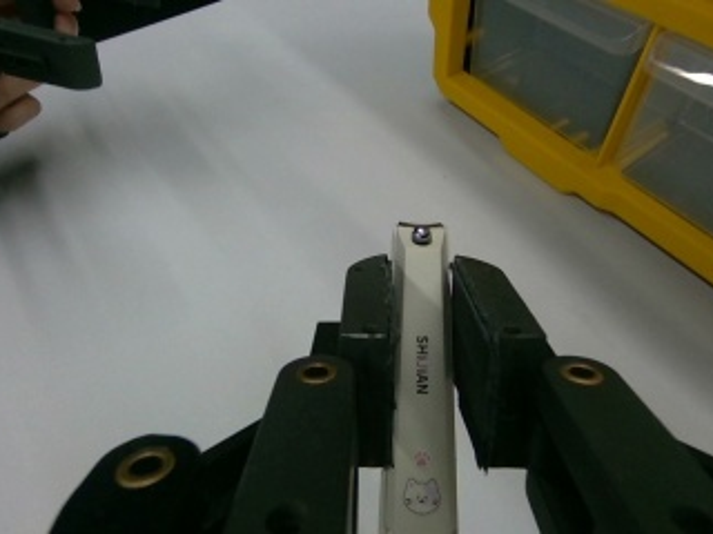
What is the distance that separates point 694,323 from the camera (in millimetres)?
232

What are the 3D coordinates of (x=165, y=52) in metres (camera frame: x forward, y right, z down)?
(0.421, -0.163, -0.185)

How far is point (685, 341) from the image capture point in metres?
0.23

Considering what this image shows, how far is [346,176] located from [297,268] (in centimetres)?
7.6

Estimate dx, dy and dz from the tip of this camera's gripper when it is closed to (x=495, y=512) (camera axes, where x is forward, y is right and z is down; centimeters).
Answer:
(8.1, 4.2, 9.3)

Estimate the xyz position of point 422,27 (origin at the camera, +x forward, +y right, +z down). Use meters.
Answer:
(0.415, 0.057, -0.207)

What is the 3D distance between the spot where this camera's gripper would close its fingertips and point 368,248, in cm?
16.8

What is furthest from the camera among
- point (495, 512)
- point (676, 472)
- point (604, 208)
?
point (604, 208)

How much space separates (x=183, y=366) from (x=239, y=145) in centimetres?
16.5

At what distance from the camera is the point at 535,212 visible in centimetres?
28.3

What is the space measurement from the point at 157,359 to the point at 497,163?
231mm

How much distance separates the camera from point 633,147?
247 mm

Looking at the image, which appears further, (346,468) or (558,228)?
(558,228)

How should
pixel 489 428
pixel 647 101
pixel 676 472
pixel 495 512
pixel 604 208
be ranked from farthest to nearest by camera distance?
pixel 604 208 > pixel 647 101 > pixel 495 512 > pixel 489 428 > pixel 676 472

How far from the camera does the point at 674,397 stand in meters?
0.21

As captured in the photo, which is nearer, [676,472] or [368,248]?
[676,472]

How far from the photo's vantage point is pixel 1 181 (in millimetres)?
338

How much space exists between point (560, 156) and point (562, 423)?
9.87 inches

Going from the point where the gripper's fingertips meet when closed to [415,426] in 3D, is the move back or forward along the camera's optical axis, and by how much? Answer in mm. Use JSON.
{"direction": "back", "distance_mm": 36}

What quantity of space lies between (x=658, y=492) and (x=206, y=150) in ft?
1.12

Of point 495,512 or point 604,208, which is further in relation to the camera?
point 604,208

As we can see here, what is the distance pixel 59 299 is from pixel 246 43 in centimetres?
26.5

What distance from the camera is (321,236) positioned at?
287 millimetres

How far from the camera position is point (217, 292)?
0.27m

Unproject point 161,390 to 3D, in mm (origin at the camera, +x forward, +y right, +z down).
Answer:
(239, -94, 60)

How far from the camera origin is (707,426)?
203mm

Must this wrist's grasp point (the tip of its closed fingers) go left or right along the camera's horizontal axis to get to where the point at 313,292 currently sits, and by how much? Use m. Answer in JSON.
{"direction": "left", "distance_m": 0.038}
